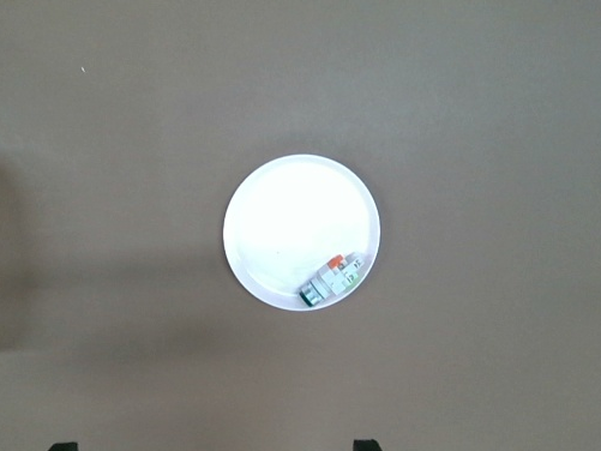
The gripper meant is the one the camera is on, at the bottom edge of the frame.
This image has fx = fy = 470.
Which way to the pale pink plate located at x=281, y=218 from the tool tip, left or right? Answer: Right.
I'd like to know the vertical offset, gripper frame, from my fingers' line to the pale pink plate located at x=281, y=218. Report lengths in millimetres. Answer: Up 87 mm.
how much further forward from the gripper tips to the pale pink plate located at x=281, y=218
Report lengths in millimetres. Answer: 408 mm.
